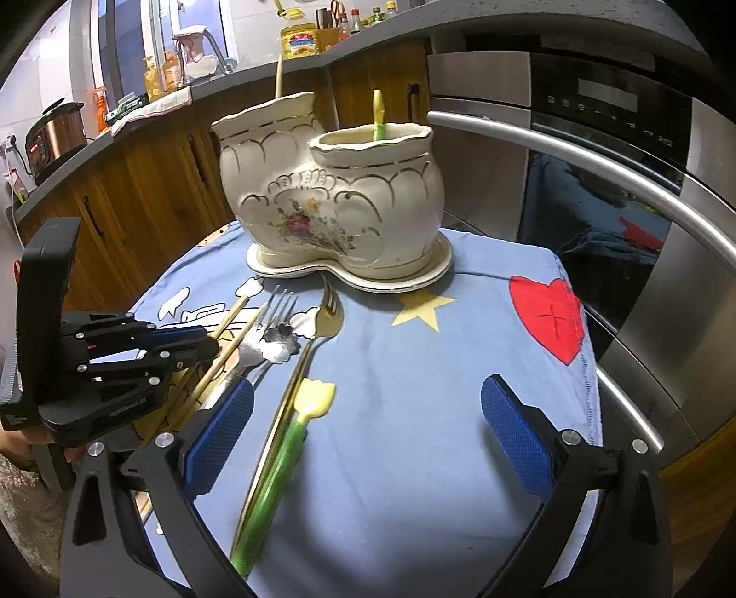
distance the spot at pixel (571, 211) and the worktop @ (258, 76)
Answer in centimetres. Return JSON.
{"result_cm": 79.5}
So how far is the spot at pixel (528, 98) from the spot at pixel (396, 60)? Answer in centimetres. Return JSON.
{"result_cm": 30.0}
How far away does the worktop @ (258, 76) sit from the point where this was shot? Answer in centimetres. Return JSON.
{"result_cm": 54.8}
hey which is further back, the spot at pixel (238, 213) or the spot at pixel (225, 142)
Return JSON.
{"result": "spot at pixel (238, 213)"}
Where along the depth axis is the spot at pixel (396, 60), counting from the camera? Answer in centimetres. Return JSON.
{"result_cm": 38.3}
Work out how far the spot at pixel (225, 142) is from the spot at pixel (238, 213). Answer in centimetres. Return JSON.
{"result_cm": 5.8}
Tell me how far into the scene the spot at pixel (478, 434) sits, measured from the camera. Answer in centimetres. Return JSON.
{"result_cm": 13.1}
